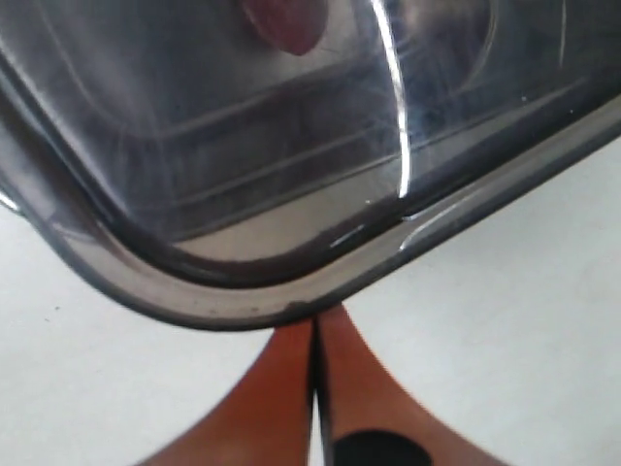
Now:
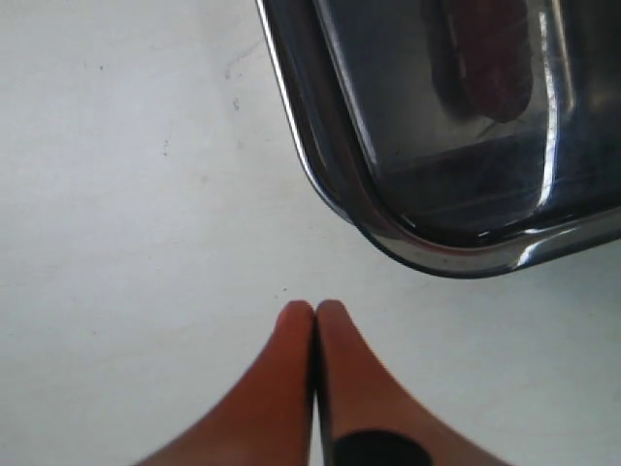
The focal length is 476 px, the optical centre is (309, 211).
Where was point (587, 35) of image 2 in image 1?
out of view
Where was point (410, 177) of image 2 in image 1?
[202, 137]
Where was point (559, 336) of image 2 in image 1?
[400, 294]
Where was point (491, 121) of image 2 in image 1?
[292, 56]
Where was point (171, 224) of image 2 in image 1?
out of view
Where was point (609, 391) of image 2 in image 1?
[456, 338]
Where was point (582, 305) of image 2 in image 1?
[420, 256]
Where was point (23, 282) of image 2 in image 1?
out of view
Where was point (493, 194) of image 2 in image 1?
[309, 147]
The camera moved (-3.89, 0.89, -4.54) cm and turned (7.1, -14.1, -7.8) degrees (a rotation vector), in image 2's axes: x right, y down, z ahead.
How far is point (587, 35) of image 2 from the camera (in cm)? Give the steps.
Same point in image 1: out of view, so can't triangulate
Depth by eye ≈ 20.4 cm
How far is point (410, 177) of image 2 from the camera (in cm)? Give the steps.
Same point in image 1: (202, 137)
Lens distortion: small
Corrected for the turn = (202, 137) rotated by (-7.1, 14.1, 7.8) degrees = (328, 192)
Parallax in x = 328 - 410 = -82 px
Pixels from centre = 328 - 309 = 19 px
Depth = (focal length × move right - pixels from centre × move ahead) / parallax = (476 × (-3.89) - 19 × (-4.54)) / (-82) = (-1851.64 - (-86.26)) / (-82) = -1765.38 / (-82) = 21.5 cm
